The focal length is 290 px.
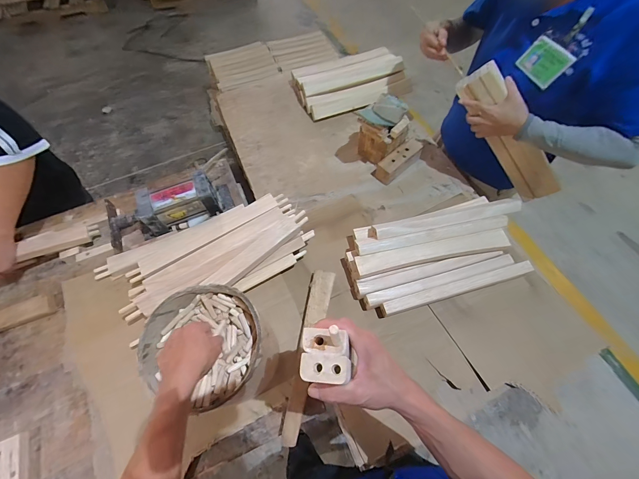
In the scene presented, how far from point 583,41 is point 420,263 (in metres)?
0.52

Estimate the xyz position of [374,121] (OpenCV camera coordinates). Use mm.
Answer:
(144, -311, 767)

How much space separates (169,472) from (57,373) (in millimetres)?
523

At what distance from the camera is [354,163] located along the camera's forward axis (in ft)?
2.91

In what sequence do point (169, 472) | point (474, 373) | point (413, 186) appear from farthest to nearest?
point (413, 186) > point (474, 373) > point (169, 472)

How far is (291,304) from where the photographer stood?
708 millimetres

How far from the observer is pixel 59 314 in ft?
2.29

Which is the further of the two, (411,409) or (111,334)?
(111,334)

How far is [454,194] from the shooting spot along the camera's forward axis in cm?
82.7

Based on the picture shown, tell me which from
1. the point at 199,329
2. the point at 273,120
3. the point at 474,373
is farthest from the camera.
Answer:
the point at 273,120

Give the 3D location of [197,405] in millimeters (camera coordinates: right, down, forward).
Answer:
(-204, 277, 486)

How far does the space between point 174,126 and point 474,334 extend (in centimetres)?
210.6

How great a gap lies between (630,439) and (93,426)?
1879mm

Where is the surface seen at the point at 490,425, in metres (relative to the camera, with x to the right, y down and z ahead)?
(0.731, 0.798, 1.247)

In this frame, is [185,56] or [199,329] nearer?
[199,329]

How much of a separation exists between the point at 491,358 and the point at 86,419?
2.859 ft

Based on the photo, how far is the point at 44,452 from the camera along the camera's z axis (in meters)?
0.59

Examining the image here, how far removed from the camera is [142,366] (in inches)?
18.93

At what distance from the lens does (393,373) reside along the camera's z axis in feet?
1.16

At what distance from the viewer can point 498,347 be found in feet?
2.14

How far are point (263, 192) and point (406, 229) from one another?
0.42m

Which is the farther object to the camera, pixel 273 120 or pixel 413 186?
pixel 273 120

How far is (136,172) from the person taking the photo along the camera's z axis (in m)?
1.82
